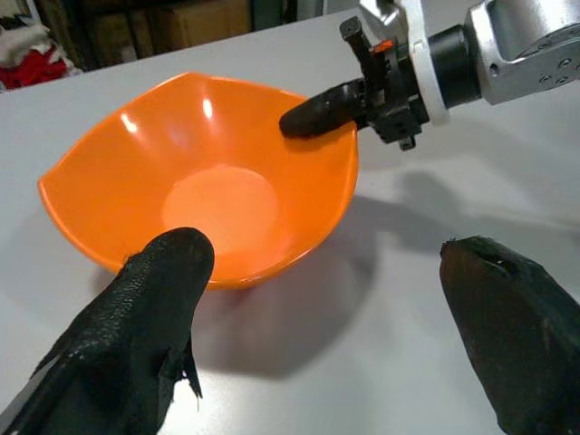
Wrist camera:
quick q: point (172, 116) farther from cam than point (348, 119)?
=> Yes.
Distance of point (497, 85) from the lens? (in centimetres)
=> Approximately 20.9 cm.
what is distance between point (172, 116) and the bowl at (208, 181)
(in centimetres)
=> Approximately 6.0 cm.
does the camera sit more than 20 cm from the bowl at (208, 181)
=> Yes.
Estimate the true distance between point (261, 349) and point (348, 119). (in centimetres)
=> Approximately 15.9 cm.
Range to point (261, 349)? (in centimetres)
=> Approximately 20.5 cm.
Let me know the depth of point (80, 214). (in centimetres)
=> Approximately 22.7 cm.
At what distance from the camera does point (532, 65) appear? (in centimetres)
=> Approximately 19.8 cm.
